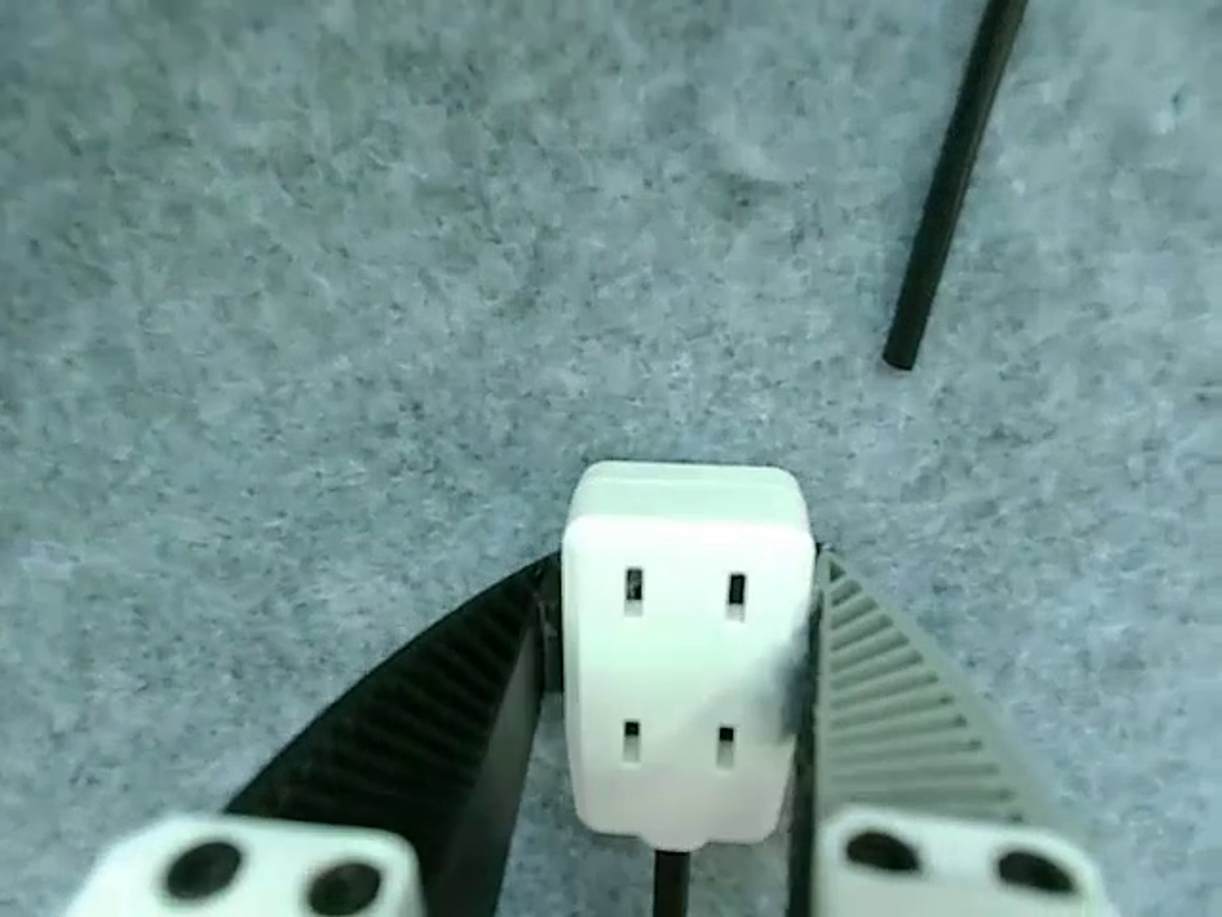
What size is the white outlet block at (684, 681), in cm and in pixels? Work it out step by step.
Real size: about 5.2 cm
Edges: (679, 851), (691, 465)
Size in the image = sqrt((691 - 679)^2 + (851 - 465)^2) = 386 px
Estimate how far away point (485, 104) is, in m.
0.10
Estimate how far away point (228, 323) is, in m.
0.11
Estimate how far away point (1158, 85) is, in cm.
9.4
